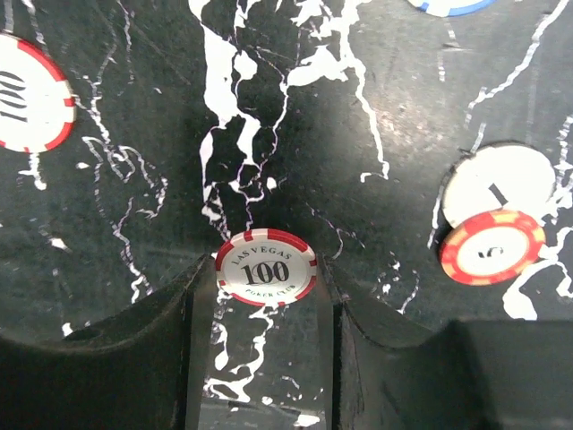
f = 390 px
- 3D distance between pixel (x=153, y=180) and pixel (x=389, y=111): 9.1cm
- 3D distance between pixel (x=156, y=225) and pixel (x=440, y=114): 11.7cm
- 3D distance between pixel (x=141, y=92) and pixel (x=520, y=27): 12.2cm
